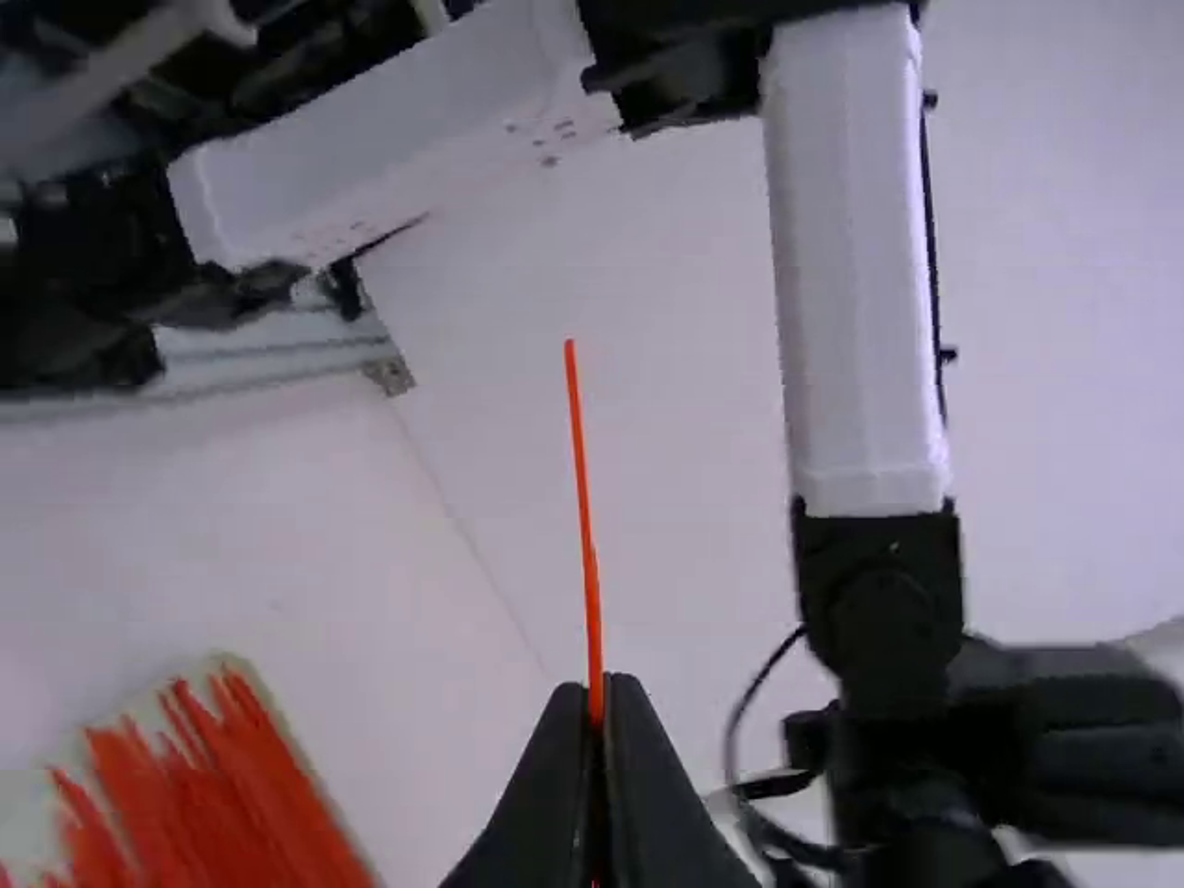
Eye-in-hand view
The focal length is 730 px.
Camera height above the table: 36.7 cm
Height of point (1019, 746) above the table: 39.7 cm
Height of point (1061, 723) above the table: 41.4 cm
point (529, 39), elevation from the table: 35.4 cm
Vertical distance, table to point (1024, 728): 40.2 cm
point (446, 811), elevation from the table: 0.0 cm
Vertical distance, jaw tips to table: 33.1 cm
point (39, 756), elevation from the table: 0.0 cm
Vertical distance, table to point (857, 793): 33.8 cm
